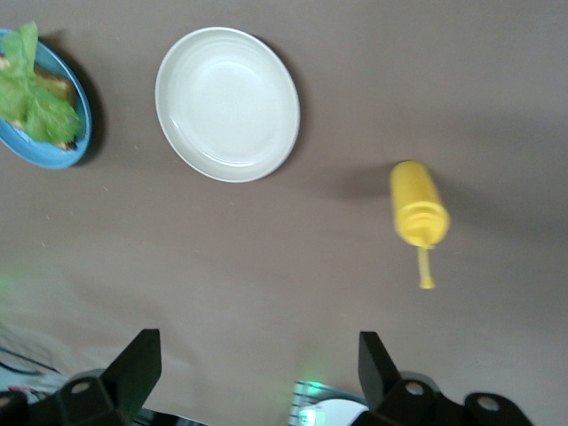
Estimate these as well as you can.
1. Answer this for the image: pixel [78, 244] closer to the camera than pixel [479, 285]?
nope
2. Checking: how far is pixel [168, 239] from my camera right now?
about 608 mm
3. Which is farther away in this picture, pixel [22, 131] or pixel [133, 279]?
pixel [133, 279]
